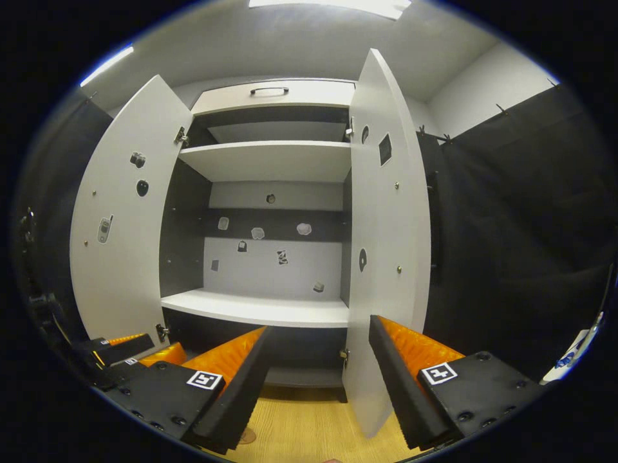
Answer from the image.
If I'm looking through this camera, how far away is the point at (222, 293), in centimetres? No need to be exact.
About 63 cm.

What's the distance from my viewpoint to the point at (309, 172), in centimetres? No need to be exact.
It's about 62 cm away.

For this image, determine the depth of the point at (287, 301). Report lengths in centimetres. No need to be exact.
Close to 59 cm.

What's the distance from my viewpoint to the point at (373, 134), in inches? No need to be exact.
11 in.

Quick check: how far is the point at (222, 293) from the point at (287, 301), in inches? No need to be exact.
That's roughly 9 in.

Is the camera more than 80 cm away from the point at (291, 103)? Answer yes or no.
No.

